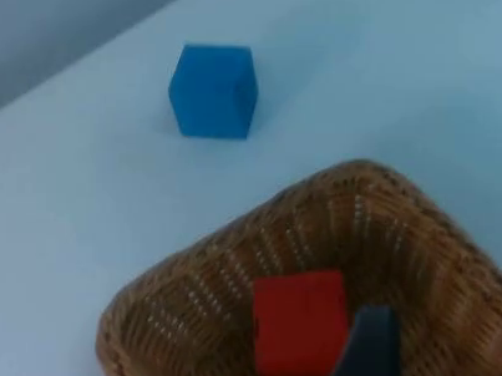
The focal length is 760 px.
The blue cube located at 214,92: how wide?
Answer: about 7.0 cm
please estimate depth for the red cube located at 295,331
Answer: about 40.2 cm
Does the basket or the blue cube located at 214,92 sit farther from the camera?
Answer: the blue cube
